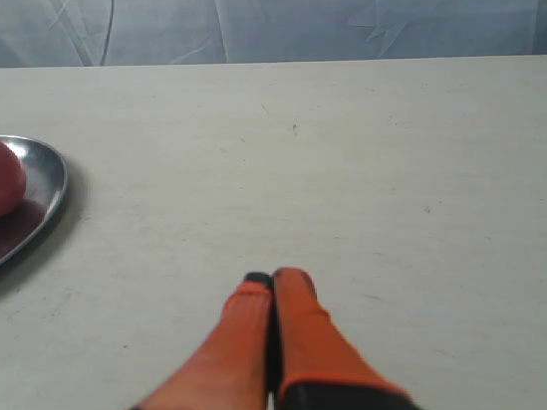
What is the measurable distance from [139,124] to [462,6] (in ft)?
1.50

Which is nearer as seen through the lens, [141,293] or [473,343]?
[473,343]

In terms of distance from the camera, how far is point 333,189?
42.3cm

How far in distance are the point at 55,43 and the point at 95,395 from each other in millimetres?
729

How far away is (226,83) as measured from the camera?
620 millimetres

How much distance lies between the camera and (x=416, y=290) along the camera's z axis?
329 millimetres

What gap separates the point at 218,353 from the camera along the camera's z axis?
0.08 metres

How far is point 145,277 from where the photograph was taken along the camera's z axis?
364mm

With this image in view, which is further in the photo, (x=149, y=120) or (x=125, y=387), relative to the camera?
(x=149, y=120)

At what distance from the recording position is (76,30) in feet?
2.69

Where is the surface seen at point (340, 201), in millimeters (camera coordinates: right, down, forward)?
(56, -3, 409)

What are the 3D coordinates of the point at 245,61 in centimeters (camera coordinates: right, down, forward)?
(-4.5, -23.4, 78.6)

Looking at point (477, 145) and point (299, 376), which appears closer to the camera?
point (299, 376)

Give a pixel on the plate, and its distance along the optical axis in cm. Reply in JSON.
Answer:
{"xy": [47, 183], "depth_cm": 46.8}

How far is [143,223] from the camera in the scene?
414 mm

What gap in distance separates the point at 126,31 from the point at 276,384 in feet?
2.65

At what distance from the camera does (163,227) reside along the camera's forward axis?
1.335 feet

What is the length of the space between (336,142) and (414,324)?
0.726ft
